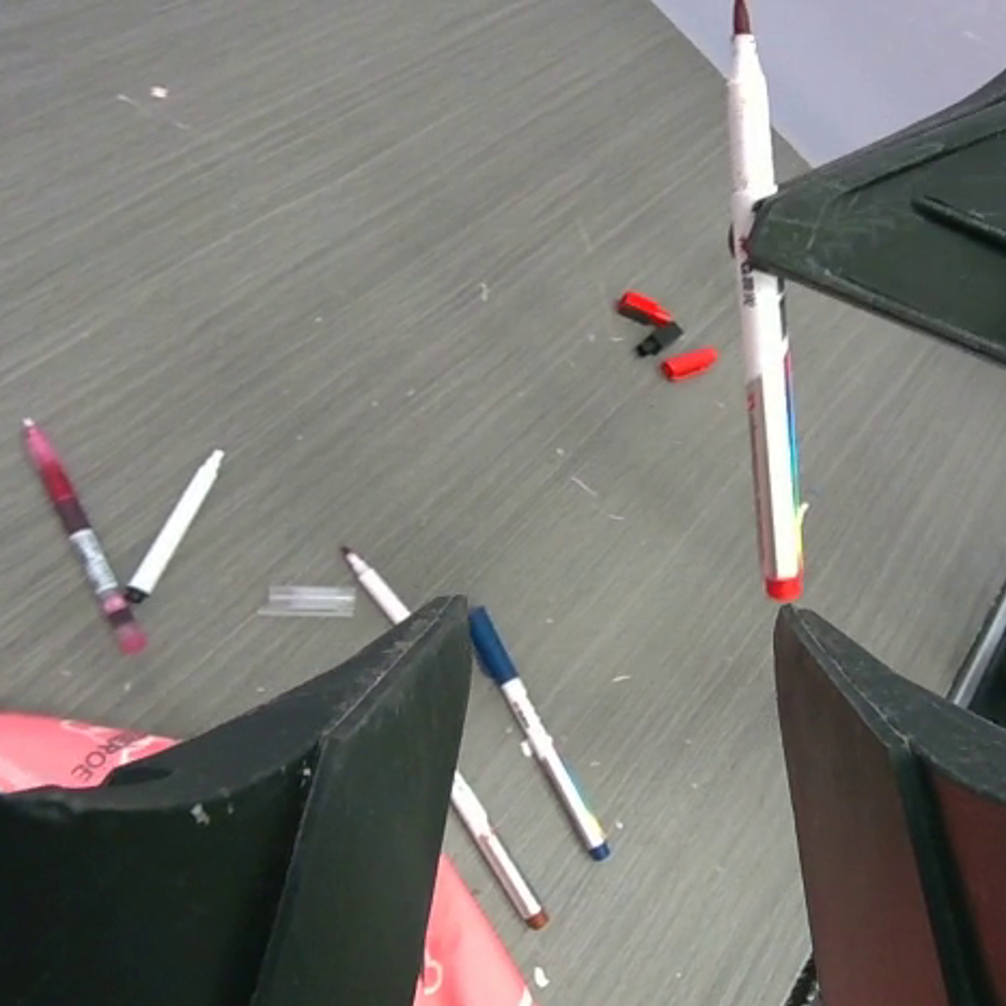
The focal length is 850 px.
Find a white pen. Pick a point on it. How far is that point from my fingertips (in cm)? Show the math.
Where the fingertips would meet: pixel (619, 616), depth ~ 14.9 cm
White pen: pixel (164, 548), depth ~ 38.7 cm
Ahead = object depth - fingertip depth = 38.7 - 14.9 = 23.8 cm
Right of the fingertips ~ -21.3 cm
Down from the fingertips ~ -0.4 cm
Total distance = sqrt(ahead**2 + right**2 + down**2) = sqrt(23.8**2 + (-21.3)**2 + (-0.4)**2) = 31.9 cm
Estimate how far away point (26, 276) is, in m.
0.411
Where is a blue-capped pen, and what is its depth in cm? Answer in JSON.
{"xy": [494, 658], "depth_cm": 43.1}
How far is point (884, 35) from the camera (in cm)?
65.2
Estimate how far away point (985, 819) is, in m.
0.060
